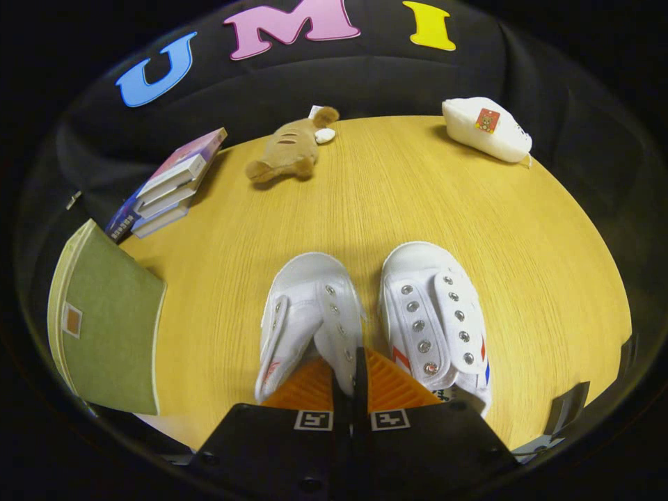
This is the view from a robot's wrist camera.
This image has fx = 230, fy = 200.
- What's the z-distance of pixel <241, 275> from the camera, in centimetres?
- about 27.3 cm
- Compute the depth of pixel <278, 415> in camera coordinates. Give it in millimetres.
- about 63 mm
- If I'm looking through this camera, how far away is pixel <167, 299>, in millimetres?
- about 278 mm
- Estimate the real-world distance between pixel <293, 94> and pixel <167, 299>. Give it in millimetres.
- about 629 mm
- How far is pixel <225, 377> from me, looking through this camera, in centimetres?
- about 19.5 cm
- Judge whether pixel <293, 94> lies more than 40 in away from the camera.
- nope
